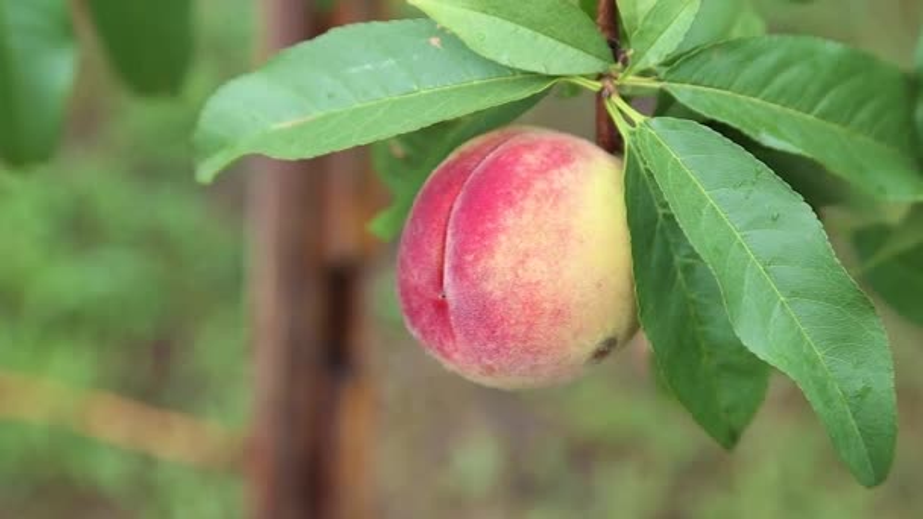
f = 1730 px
| Euclidean distance the ripe peach at (519, 258) to the green leaf at (781, 286) | 68 mm |
| the green leaf at (781, 286) observed depth | 421 mm |
| estimated width of the ripe peach at (519, 258) | 68 mm |
| the green leaf at (781, 286)_width | 29 mm |
| lens-to-ripe peach at (519, 258) distance | 448 mm |
